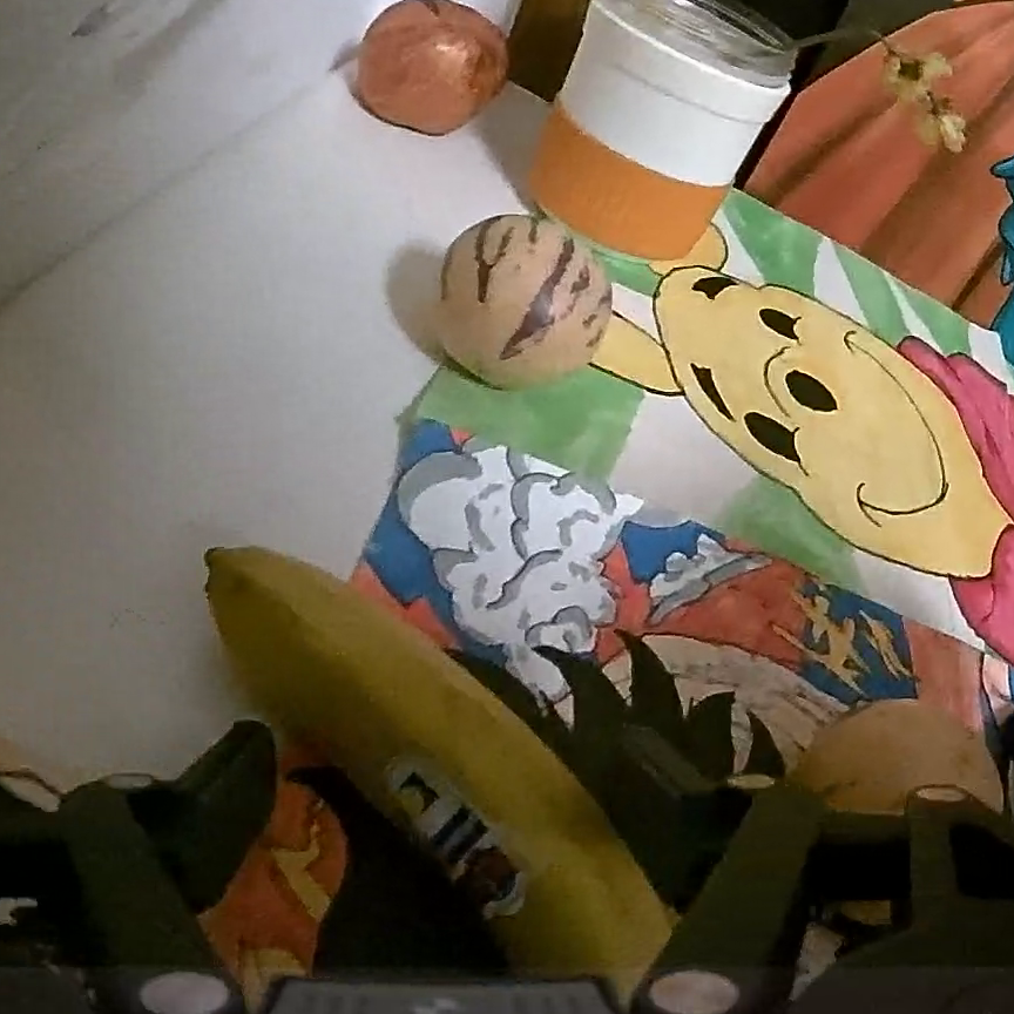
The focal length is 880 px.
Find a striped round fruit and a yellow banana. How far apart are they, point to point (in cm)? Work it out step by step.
Striped round fruit: at (524, 301), depth ≈ 22.8 cm
Yellow banana: at (419, 728), depth ≈ 14.8 cm
Gap in the image plane ≈ 10.0 cm
Depth gap = 22.8 − 14.8 = 8.0 cm
Total distance = √(gap in the image plane² + depth gap²) = √(10.0² + 8.0²) = 12.8 cm
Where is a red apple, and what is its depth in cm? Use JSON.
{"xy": [431, 62], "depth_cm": 32.1}
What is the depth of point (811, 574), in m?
0.252
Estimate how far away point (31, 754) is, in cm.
15.1
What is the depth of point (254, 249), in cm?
26.4
